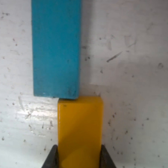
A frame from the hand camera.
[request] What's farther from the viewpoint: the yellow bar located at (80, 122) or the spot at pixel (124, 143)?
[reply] Measured from the camera, the farther of the yellow bar located at (80, 122) and the spot at pixel (124, 143) is the spot at pixel (124, 143).
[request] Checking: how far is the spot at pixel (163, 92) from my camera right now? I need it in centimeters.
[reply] The camera is separated from the spot at pixel (163, 92) by 9.2 cm.
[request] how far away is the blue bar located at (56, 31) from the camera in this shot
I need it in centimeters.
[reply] Measured from the camera, the blue bar located at (56, 31) is 7.4 cm away.
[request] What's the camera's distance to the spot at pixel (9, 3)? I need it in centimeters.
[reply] The spot at pixel (9, 3) is at a depth of 8.3 cm.
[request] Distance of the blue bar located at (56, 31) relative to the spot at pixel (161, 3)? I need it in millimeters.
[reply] Straight-line distance, the spot at pixel (161, 3) to the blue bar located at (56, 31): 69 mm.
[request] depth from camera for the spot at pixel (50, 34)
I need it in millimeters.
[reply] Relative to the camera, the spot at pixel (50, 34) sits at a depth of 74 mm.
